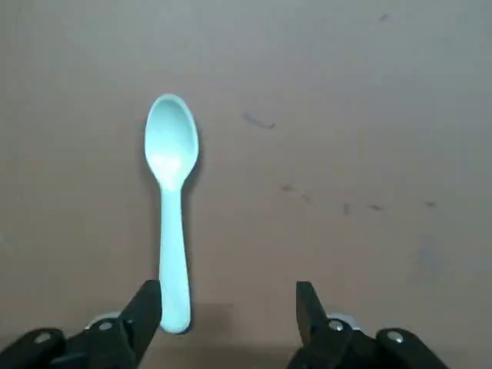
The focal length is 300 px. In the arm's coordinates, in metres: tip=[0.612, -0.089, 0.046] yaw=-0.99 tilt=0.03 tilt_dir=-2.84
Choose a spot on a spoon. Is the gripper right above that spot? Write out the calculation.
Spoon: at (171, 134)
Spot straight below the gripper: (235, 258)
Error right in the image ≈ -0.039 m
Error up in the image ≈ 0.082 m
Image right, in the arm's axes = (cos(yaw), sin(yaw)) = (cos(-0.99), sin(-0.99)) = (0.549, -0.836)
Image up, in the arm's axes = (-sin(yaw), cos(yaw)) = (0.836, 0.549)
Move = error right × image right + error up × image up = -0.039 × (0.549, -0.836) + 0.082 × (0.836, 0.549) = (0.047, 0.078) m
Goal = tip + move = (0.612, -0.089) + (0.047, 0.078) = (0.659, -0.011) m
Length of the move = √(0.047² + 0.078²) = 0.091 m
Lined up (within 0.02 m)? 0.091 ≥ 0.02, so no
